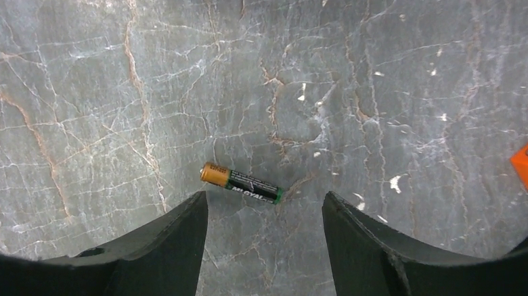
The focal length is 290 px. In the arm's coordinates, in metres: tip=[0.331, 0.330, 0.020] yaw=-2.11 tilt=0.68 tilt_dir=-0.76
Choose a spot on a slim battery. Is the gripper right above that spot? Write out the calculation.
Slim battery: at (230, 179)
Spot straight below the gripper: (263, 192)
Offset right in the image ~ -0.018 m
Offset up in the image ~ 0.008 m
Image right, in the arm's axes = (cos(yaw), sin(yaw)) = (cos(-2.11), sin(-2.11)) = (-0.513, -0.858)
Image up, in the arm's axes = (-sin(yaw), cos(yaw)) = (0.858, -0.513)
Move = offset right * image right + offset up * image up = -0.018 * (-0.513, -0.858) + 0.008 * (0.858, -0.513) = (0.016, 0.011) m
New position = tip + move = (0.331, 0.330) + (0.016, 0.011) = (0.347, 0.341) m
Length of the move = sqrt(0.016**2 + 0.011**2) = 0.019 m
Lined up (within 0.02 m)? 0.019 < 0.02, so yes
